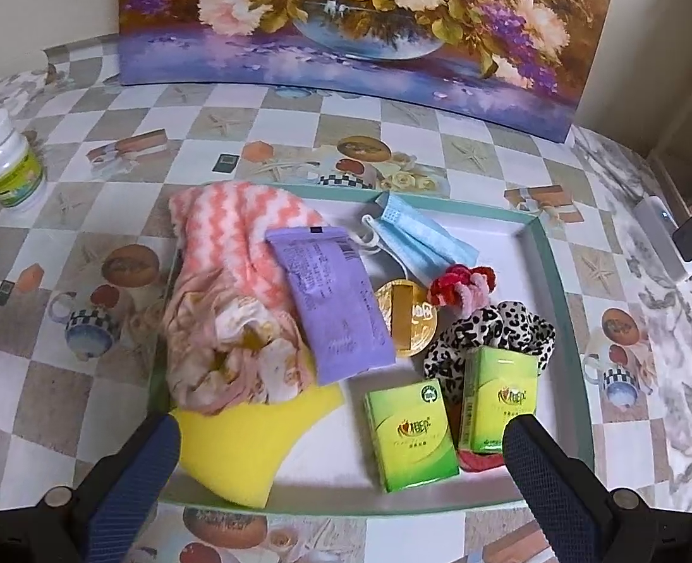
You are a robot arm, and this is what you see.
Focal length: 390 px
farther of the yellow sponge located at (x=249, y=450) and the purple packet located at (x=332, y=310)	the purple packet
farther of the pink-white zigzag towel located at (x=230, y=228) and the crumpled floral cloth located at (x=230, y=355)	the pink-white zigzag towel
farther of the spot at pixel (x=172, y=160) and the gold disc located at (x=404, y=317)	the spot at pixel (x=172, y=160)
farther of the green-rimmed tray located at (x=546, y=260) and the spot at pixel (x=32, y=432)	the green-rimmed tray located at (x=546, y=260)
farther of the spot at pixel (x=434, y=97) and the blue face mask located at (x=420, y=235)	the spot at pixel (x=434, y=97)
